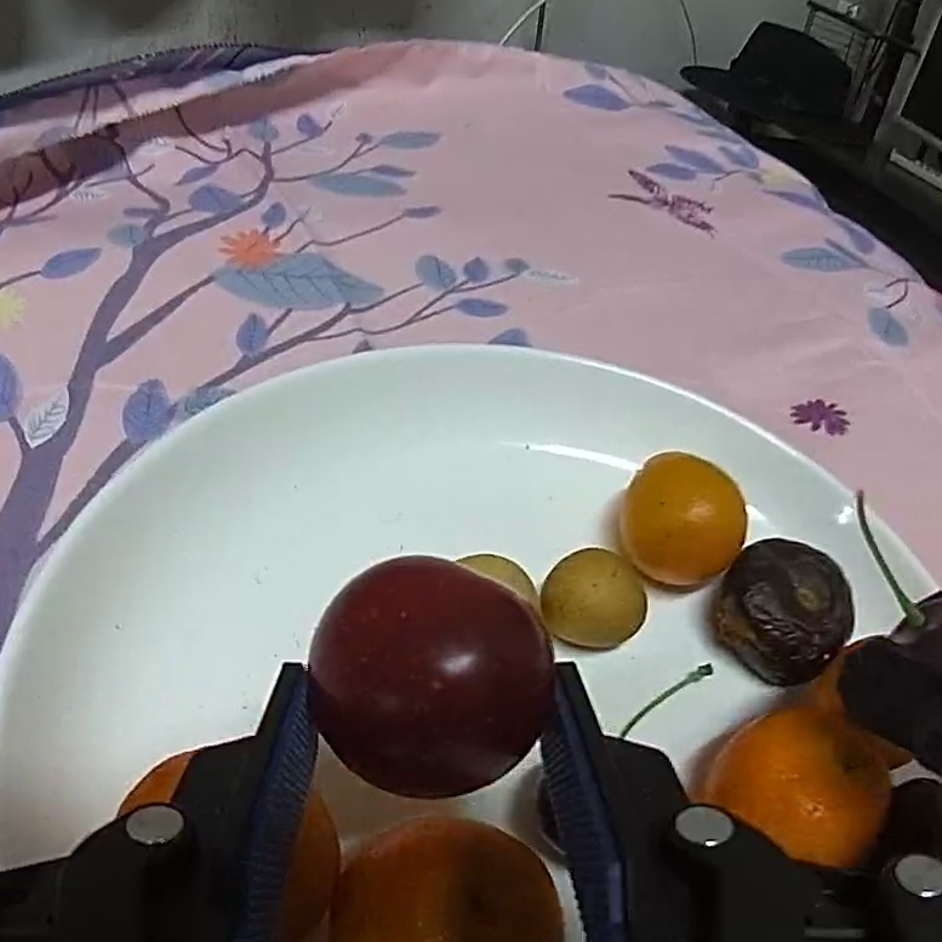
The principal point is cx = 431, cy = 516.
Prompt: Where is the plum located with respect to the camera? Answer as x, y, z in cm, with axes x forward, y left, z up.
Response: (9.9, -0.1, -2.3)

